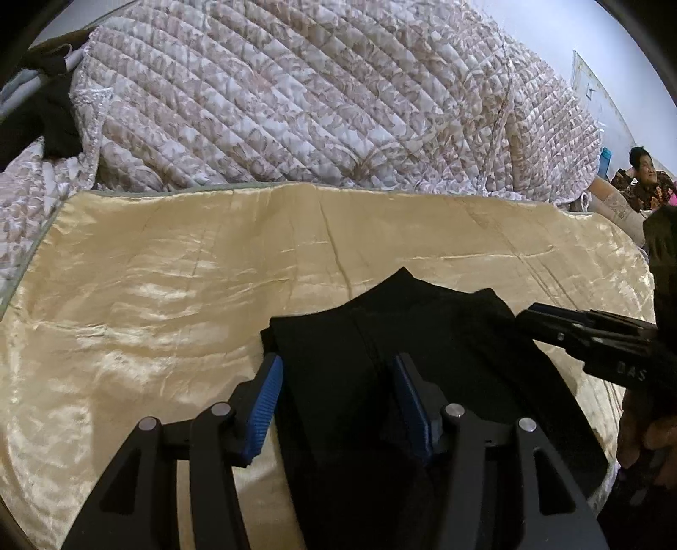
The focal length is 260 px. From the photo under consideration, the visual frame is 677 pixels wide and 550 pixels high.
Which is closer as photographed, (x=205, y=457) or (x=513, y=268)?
(x=205, y=457)

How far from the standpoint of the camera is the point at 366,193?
37.3 centimetres

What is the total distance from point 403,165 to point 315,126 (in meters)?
0.169

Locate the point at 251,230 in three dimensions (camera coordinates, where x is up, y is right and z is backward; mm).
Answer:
(67, -95, -281)

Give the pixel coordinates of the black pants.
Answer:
(423, 330)

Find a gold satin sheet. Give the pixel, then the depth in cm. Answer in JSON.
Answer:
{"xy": [169, 262], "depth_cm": 22.5}

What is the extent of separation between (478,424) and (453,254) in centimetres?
24.7

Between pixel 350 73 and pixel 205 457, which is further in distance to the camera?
pixel 350 73

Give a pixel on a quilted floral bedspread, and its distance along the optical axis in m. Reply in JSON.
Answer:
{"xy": [317, 93], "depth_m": 0.326}

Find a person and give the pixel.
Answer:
(643, 178)

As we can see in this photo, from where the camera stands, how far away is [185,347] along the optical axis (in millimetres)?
171

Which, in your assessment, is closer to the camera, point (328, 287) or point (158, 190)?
point (328, 287)

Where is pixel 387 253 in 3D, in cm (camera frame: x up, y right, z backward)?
(3.8, 5.6, -26.8)

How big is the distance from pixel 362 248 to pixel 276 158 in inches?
8.55

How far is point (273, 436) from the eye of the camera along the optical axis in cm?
13.0

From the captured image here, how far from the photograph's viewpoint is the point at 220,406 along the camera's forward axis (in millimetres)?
76

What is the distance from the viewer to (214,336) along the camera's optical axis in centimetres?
18.1

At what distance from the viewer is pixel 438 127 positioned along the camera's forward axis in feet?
1.184

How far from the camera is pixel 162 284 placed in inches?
8.08

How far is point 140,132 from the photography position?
0.263 meters

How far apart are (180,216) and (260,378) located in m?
0.280
